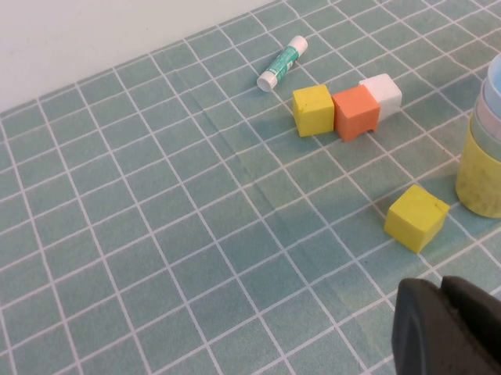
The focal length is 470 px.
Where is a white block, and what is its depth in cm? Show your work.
Position in the image: (381, 86)
Opposite edges: (374, 77), (394, 113)
Size in pixels = √((394 - 374)² + (113 - 77)²) = 41 px
Actual size ≈ 4.3 cm
Distance from the camera = focal length × actual size / size in pixels = 470 × 4.3 / 41 = 49.3 cm
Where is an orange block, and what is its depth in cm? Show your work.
Position in the image: (357, 109)
Opposite edges: (334, 120), (378, 104)
Size in pixels = √((378 - 334)² + (120 - 104)²) = 47 px
Actual size ≈ 4.4 cm
Distance from the camera = focal length × actual size / size in pixels = 470 × 4.4 / 47 = 44.0 cm
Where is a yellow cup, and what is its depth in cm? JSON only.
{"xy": [479, 176], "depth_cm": 37.8}
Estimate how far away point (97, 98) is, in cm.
55.3
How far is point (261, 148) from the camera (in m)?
0.487
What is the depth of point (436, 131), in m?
0.479
